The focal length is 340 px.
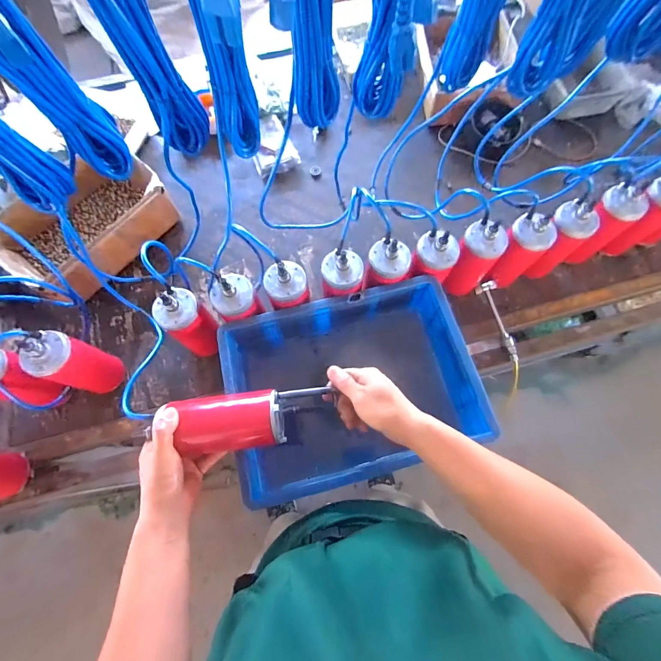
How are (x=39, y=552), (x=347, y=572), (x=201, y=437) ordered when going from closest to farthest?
(x=347, y=572) → (x=201, y=437) → (x=39, y=552)

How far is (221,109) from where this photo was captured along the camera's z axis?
41.7 cm

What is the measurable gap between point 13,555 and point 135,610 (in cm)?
138.8

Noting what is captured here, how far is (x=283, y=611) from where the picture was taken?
30.7 cm

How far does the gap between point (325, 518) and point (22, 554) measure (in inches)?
57.25

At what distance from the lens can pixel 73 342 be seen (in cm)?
57.3

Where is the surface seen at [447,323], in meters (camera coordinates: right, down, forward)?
(0.200, -0.011, 0.578)

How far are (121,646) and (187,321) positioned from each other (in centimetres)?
39.8

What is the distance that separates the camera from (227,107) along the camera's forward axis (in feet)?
1.354

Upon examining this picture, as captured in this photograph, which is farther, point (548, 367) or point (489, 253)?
point (548, 367)

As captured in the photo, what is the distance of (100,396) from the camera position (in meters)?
0.670

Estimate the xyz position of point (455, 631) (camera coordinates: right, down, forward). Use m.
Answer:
(0.090, 0.218, 0.245)

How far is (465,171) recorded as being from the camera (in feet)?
2.709

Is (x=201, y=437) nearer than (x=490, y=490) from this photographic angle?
No

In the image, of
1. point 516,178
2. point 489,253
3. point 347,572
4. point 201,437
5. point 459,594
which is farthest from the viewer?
point 516,178

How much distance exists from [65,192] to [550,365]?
60.58 inches

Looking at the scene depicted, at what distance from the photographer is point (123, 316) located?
2.392 feet

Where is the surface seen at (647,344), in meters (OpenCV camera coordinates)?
(1.174, 0.050, 1.250)

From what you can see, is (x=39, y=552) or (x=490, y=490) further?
(x=39, y=552)

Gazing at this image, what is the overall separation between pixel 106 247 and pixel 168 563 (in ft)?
1.921

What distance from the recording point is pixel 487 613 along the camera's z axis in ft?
0.854

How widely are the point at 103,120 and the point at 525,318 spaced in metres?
0.795

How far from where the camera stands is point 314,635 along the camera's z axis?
0.269 metres
